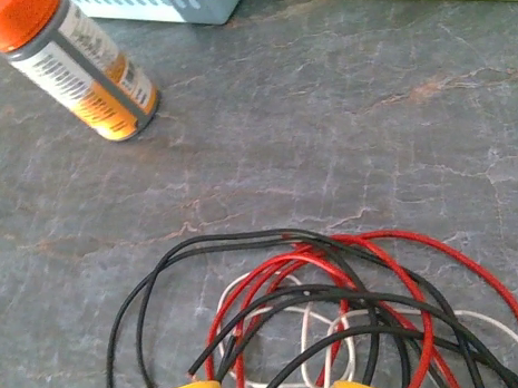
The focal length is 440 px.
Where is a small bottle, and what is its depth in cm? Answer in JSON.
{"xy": [20, 13], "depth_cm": 22.6}
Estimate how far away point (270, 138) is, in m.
0.257
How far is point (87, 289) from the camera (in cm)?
27.2
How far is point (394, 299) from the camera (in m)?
0.174
